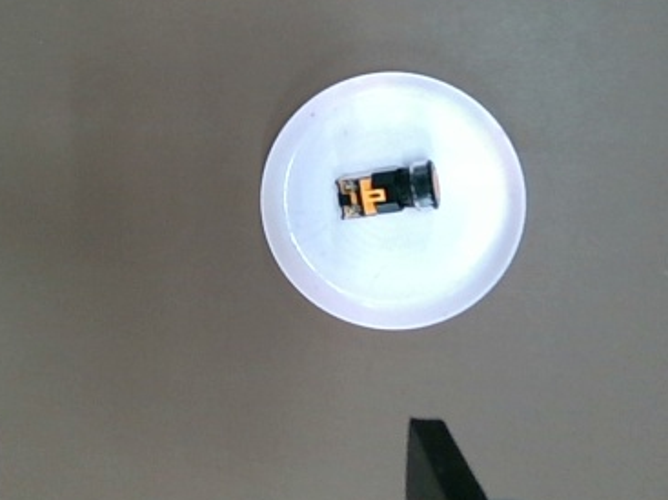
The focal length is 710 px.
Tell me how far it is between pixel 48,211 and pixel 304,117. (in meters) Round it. 0.23 m.
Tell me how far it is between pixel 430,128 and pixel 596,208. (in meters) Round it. 0.13 m.
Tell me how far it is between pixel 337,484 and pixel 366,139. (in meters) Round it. 0.28 m.
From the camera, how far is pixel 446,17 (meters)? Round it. 0.50 m.
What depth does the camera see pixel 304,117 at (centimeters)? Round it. 51 cm.
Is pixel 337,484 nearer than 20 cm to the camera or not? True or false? False.
